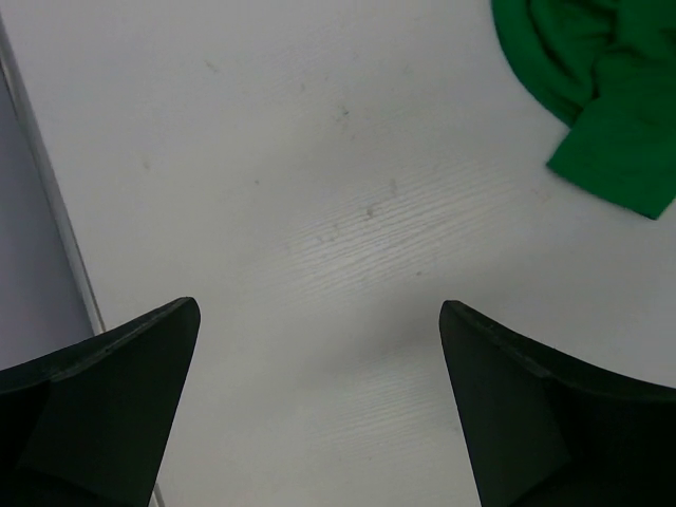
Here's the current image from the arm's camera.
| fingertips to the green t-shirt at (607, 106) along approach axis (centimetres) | 18.6 |
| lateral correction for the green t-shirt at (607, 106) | right |
